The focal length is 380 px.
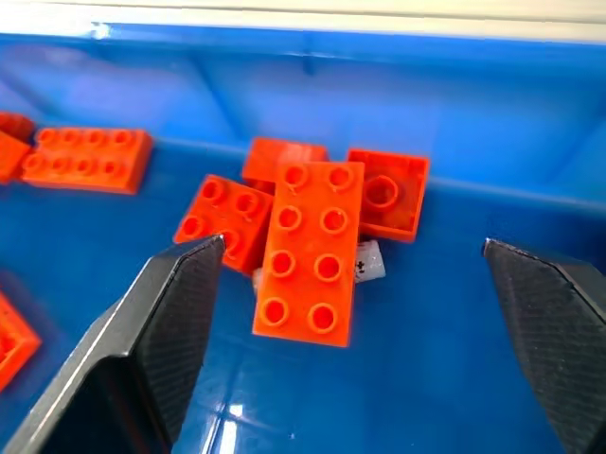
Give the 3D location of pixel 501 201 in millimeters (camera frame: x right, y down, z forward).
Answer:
(72, -9, 132)

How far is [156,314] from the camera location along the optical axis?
0.207ft

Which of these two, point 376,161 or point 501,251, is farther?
point 376,161

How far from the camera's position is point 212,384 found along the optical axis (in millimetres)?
134

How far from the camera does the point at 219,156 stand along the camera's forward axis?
6.59 inches

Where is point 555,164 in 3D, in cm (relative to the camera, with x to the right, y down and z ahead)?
(8.4, -2.1, 12.2)

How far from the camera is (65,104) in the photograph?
16.9 centimetres

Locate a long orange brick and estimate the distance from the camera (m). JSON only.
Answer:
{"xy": [310, 250], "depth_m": 0.118}

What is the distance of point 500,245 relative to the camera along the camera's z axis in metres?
0.095

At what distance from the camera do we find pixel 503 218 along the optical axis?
13.0 cm

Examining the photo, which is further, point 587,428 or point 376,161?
point 376,161

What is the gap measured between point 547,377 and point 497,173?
7.8cm

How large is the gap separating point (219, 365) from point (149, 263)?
0.075 meters

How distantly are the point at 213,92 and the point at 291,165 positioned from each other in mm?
40

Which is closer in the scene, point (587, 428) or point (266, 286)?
point (587, 428)

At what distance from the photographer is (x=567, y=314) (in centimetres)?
6.9

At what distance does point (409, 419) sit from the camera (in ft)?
0.378

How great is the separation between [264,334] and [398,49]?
88 millimetres
